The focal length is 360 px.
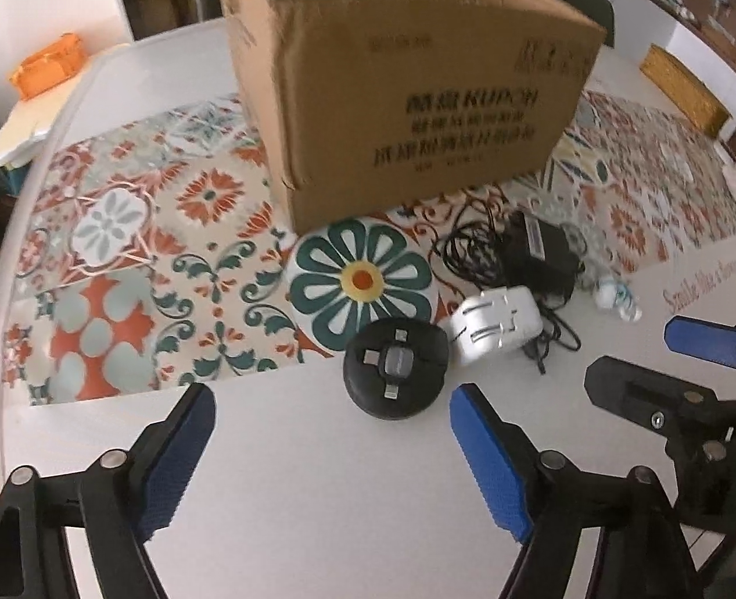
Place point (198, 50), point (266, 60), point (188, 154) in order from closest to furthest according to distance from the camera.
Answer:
point (266, 60)
point (188, 154)
point (198, 50)

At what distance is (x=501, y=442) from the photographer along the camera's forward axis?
80 millimetres

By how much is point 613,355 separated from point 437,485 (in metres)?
0.16

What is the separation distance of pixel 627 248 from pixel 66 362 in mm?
464

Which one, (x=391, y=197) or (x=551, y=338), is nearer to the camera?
(x=551, y=338)

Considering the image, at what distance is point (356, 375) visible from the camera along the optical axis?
6.83 inches

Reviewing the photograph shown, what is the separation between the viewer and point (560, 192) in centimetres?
28.4

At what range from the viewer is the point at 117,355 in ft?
0.60

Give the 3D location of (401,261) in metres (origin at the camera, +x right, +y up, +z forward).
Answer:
(0.022, 0.024, 0.232)

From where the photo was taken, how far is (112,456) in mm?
62

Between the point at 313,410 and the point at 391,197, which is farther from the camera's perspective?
the point at 391,197

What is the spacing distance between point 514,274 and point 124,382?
25.0 centimetres

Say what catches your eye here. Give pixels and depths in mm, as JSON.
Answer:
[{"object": "black round adapter", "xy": [396, 368], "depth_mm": 174}, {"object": "table", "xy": [336, 507], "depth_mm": 164}]

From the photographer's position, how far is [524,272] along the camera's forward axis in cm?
20.8

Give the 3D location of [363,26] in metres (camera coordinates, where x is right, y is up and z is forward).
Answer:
(0.001, 0.111, 0.115)

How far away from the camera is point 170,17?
0.77m

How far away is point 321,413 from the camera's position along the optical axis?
186 millimetres

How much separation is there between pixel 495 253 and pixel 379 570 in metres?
0.19
